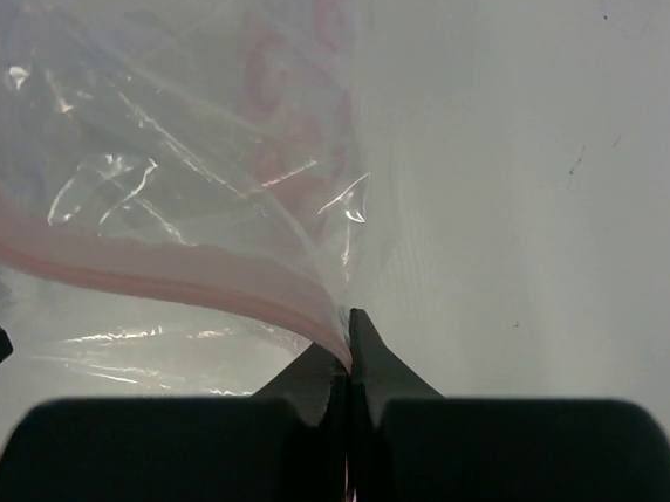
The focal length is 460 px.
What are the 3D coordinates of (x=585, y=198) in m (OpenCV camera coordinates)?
(0.189, -0.040, 0.338)

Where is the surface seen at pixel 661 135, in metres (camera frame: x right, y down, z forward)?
(0.253, -0.090, 0.344)

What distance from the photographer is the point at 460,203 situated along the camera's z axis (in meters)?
0.320

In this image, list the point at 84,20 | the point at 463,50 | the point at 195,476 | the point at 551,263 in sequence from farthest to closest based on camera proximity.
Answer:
the point at 551,263 → the point at 463,50 → the point at 84,20 → the point at 195,476

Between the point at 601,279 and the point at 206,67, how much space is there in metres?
0.324

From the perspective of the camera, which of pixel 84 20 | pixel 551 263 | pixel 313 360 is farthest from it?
pixel 551 263

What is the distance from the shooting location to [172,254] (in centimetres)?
29.2

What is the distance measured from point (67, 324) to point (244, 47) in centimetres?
19.8

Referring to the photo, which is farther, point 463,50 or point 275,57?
point 463,50

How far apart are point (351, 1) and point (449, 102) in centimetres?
8.9

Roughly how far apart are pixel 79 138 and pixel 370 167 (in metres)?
0.175

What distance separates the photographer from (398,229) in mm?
313

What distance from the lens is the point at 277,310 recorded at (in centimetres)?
30.0

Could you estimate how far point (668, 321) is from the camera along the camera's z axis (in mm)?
371

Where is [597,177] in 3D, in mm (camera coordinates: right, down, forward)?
(199, -56, 338)

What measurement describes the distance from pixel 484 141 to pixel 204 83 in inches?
7.37

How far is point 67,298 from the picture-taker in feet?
0.914

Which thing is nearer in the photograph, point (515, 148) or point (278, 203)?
point (278, 203)

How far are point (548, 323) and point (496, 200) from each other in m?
0.108

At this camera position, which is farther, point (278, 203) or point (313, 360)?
point (278, 203)

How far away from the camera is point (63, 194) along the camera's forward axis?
277 millimetres

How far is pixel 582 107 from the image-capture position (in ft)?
1.075

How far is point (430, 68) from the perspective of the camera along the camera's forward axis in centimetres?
30.2
